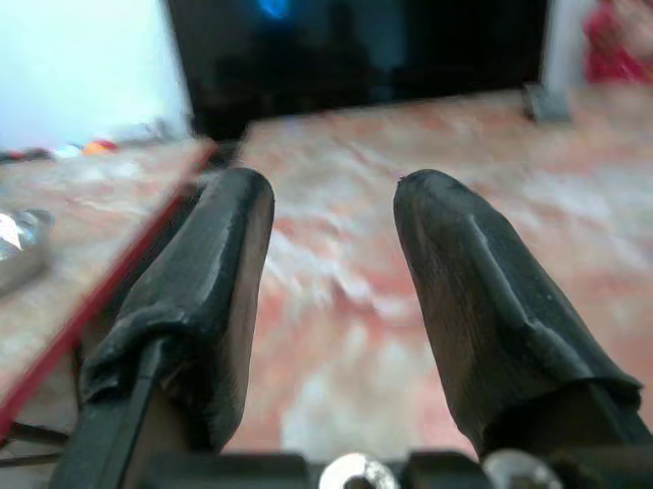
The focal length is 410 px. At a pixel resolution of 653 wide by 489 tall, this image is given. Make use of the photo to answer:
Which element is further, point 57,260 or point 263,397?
point 57,260

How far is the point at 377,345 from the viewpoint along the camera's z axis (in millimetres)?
268

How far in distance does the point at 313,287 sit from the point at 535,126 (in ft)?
2.045

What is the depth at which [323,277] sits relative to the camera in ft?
1.141

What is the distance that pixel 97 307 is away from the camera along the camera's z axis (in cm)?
38.3

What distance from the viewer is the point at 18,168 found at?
88.8 centimetres

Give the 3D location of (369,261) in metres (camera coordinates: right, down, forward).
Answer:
(0.042, 0.022, 0.365)

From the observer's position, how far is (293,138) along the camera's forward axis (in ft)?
2.759

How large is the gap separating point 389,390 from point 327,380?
3.7cm

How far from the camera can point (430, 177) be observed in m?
0.090

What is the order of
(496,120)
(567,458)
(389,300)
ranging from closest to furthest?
(567,458) → (389,300) → (496,120)

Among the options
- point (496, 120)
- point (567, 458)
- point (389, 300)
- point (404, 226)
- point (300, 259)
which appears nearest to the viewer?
point (567, 458)

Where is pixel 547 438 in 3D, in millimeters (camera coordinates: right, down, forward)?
(38, 34, 69)

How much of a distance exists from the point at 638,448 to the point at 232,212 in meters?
0.069

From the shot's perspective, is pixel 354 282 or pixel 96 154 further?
pixel 96 154

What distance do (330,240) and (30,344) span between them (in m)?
0.260

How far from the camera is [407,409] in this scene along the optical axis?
0.222m

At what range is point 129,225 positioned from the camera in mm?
530

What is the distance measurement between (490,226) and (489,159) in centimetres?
57.9

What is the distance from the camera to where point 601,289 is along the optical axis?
0.975 ft

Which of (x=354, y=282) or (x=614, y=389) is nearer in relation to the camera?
(x=614, y=389)

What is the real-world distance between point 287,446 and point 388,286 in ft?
0.500

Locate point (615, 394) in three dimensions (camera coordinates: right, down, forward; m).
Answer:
(0.044, 0.024, 0.061)
